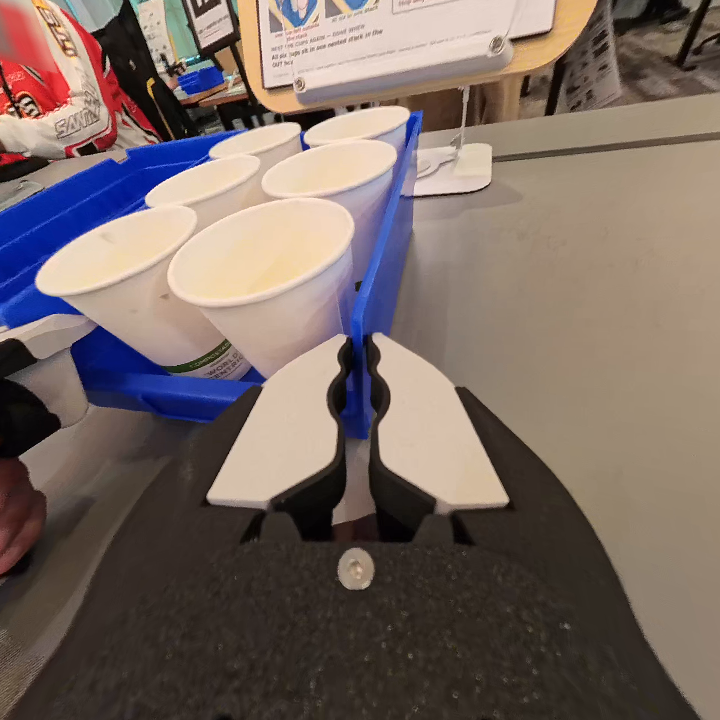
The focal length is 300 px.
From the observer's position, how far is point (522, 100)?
2.98 m

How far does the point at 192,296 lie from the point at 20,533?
0.17 m

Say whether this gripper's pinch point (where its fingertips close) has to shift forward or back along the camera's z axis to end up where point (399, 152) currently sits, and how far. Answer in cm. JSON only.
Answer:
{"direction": "forward", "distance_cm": 10.1}

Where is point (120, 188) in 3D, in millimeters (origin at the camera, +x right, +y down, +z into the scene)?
(-319, -228, 402)

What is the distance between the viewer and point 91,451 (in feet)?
0.73

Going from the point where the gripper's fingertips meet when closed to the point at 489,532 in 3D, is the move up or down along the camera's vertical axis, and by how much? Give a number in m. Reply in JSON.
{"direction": "down", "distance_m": 0.043}

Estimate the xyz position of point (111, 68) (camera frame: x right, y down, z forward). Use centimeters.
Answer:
(-89.3, -105.1, 108.7)

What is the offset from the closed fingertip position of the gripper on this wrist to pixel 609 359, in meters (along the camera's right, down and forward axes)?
(0.161, 0.009, 0.051)

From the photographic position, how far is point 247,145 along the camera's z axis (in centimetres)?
27.3

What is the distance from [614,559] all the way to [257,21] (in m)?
0.54

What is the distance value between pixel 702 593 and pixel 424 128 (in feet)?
6.23

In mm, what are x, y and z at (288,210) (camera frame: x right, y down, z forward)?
(-38, -81, 163)

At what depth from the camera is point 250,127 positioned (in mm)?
2512

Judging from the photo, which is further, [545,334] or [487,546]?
[545,334]

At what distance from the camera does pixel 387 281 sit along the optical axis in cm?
17.7

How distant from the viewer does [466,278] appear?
0.897 feet

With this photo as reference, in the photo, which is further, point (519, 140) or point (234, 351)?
point (519, 140)

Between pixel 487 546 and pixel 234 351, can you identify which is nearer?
pixel 487 546

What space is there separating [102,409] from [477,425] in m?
0.30

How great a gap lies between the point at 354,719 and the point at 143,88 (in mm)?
1685

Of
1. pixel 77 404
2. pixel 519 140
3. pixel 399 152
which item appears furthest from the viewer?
pixel 519 140

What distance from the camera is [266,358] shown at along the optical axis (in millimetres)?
149

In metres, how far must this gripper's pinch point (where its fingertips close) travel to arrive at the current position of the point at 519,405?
0.11

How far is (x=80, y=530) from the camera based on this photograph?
185 mm

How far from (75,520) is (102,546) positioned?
0.107ft

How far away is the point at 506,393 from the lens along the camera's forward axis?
0.19 m

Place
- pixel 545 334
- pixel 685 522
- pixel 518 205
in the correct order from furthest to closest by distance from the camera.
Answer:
pixel 518 205, pixel 545 334, pixel 685 522
